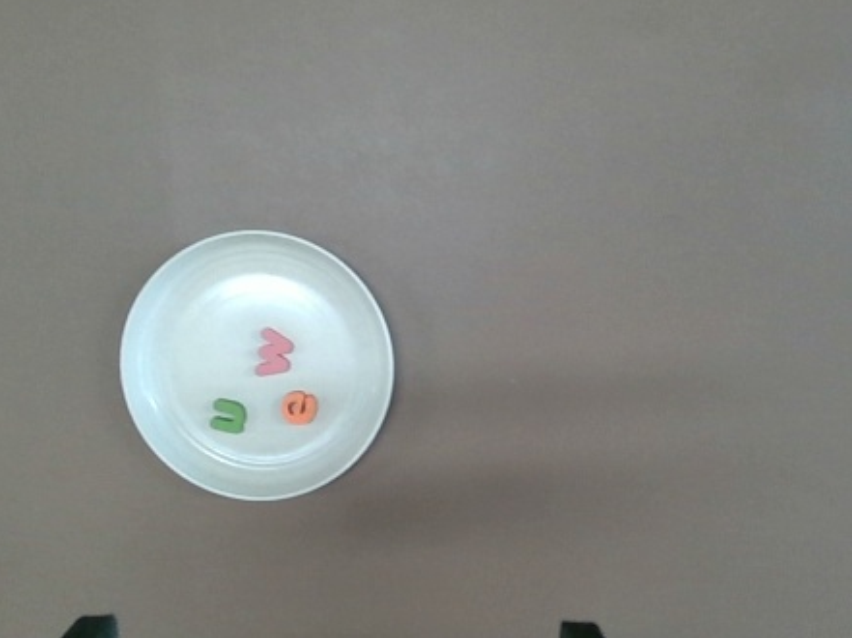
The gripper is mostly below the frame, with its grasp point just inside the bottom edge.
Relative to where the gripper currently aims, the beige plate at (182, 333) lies 5.7 inches to the left and 1.4 inches up.
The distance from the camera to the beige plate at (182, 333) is 22.1 inches.
